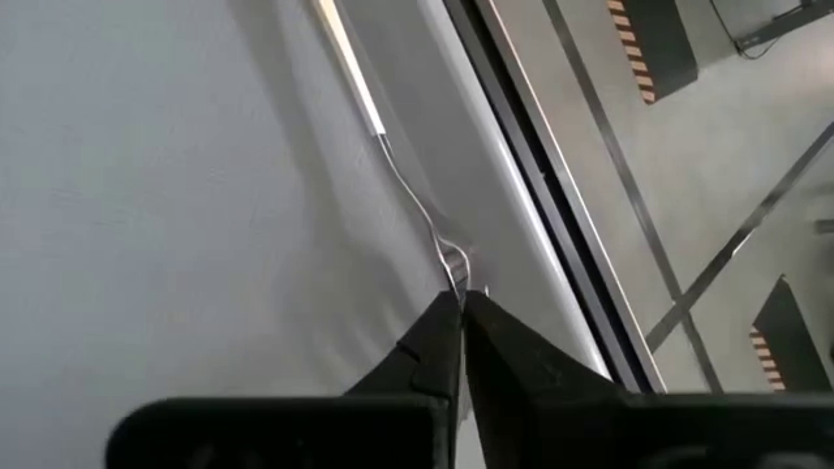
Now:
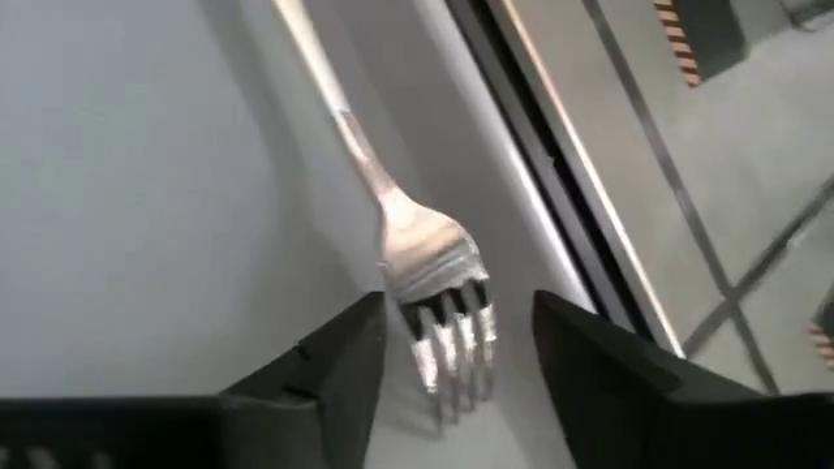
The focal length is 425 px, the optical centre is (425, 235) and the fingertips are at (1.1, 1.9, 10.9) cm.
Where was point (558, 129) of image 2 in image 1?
[549, 148]
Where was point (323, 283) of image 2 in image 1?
[358, 286]
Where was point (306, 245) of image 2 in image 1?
[342, 252]
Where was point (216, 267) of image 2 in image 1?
[263, 270]
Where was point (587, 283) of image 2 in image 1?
[574, 286]
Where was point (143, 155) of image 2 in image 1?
[198, 168]
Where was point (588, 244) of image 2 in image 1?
[575, 252]
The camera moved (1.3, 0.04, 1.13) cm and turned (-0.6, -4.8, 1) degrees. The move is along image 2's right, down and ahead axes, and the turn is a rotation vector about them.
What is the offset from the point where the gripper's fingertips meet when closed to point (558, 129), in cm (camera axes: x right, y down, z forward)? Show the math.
Match in image 1: (549, 148)
Lens distortion: small
Corrected for the turn = (549, 148) rotated by (0.6, 4.8, -1) degrees = (587, 138)
Parallax in x = 587 - 558 = 29 px
Pixels from centre = 587 - 425 = 162 px
Depth = (focal length · move right - pixels from centre · move ahead) / parallax = (425 · 1.3 - 162 · 1.13) / 29 = (552.5 - 183.06) / 29 = 369.44 / 29 = 12.7 cm
Right of the camera = (x - centre x) · depth / focal length = (558 - 425) · 12.7 / 425 = 4.0 cm
Down from the camera = (y - centre y) · depth / focal length = (129 - 235) · 12.7 / 425 = -3.2 cm
From the fingertips = (right, down, depth) - fingertips = (4.0, -3.2, 12.7) - (1.1, 1.9, 10.9) = (2.9, -5.1, 1.8) cm
Would the fingertips close on that exact spot? no
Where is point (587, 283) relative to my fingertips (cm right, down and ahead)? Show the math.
Match in image 1: (574, 286)
Lens distortion: small
Corrected for the turn = (574, 286) rotated by (0.6, 4.8, -1) degrees = (616, 280)
Parallax in x = 616 - 587 = 29 px
Pixels from centre = 616 - 425 = 191 px
Depth = (focal length · move right - pixels from centre · move ahead) / parallax = (425 · 1.3 - 191 · 1.13) / 29 = (552.5 - 215.83) / 29 = 336.67 / 29 = 11.6 cm
Right of the camera = (x - centre x) · depth / focal length = (587 - 425) · 11.6 / 425 = 4.4 cm
Down from the camera = (y - centre y) · depth / focal length = (283 - 235) · 11.6 / 425 = 1.3 cm
From the fingertips = (right, down, depth) - fingertips = (4.4, 1.3, 11.6) - (1.1, 1.9, 10.9) = (3.3, -0.6, 0.7) cm
Would the fingertips close on that exact spot? maybe
